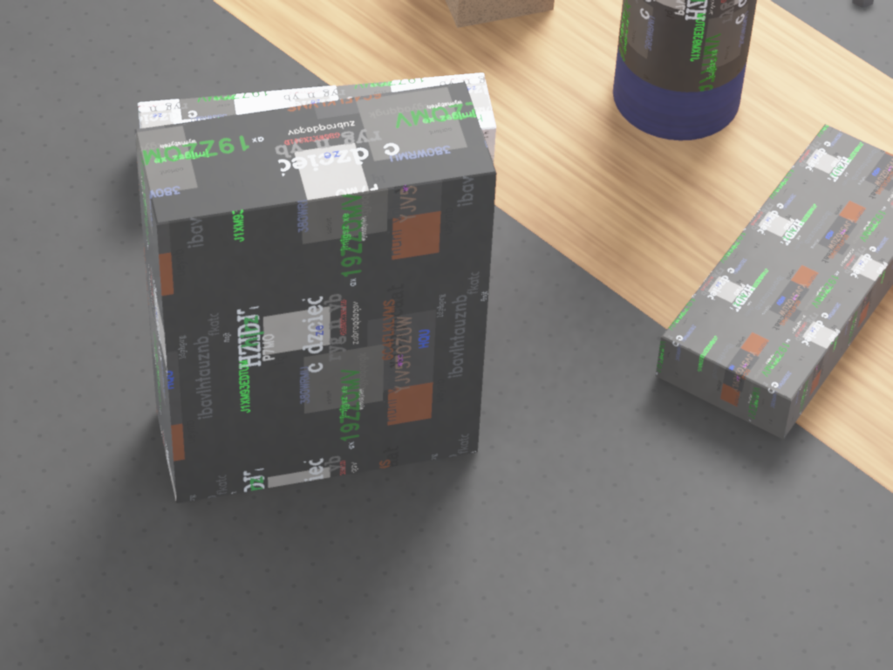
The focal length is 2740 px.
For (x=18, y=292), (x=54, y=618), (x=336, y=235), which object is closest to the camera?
(x=336, y=235)

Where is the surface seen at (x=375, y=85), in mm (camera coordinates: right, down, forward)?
(-41, -142, 1566)

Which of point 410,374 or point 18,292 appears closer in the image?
point 410,374

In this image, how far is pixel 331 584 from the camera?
1390mm

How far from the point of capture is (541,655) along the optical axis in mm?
1367

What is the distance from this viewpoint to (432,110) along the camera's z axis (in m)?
1.306

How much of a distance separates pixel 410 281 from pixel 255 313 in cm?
7.7

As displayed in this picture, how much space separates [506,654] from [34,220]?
387 millimetres

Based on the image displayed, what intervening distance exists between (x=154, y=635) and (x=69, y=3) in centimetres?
46.2

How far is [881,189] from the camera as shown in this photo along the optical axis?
5.026ft

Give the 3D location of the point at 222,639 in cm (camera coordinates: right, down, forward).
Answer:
(-11.2, 15.2, 136.7)

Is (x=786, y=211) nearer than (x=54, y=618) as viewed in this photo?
No

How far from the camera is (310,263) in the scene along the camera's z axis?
4.265ft

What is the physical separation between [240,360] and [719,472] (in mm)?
272

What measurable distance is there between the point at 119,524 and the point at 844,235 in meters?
0.428

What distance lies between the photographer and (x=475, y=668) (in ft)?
4.464

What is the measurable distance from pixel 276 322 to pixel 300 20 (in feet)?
1.229

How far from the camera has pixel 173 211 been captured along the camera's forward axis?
1.259 metres

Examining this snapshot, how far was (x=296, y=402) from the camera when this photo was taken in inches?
54.26

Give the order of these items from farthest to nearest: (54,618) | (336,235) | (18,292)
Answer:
(18,292), (54,618), (336,235)

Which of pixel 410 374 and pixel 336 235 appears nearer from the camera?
pixel 336 235

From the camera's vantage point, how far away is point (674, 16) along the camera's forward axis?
152.5 cm

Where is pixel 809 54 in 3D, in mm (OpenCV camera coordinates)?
(219, -169, 1649)
